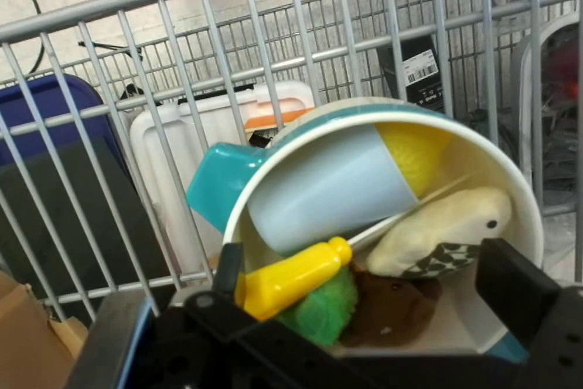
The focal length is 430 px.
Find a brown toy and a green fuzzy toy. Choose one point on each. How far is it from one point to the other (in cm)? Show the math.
Brown toy: at (396, 305), depth ≈ 20.3 cm
Green fuzzy toy: at (318, 317), depth ≈ 18.9 cm
Difference in the image plane ≈ 3.8 cm
Depth difference = 20.3 − 18.9 = 1.4 cm
Total distance = √(difference in the image plane² + depth difference²) = √(3.8² + 1.4²) = 4.0 cm
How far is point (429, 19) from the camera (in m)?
0.77
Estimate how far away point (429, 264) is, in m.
0.19
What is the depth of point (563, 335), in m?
0.09
